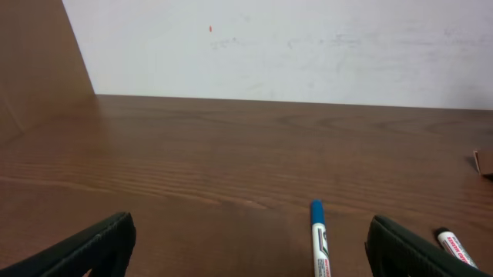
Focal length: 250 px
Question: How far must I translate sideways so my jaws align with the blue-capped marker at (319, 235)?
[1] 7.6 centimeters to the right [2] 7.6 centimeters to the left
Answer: 1

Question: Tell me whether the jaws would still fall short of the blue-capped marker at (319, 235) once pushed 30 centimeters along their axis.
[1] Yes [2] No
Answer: 2

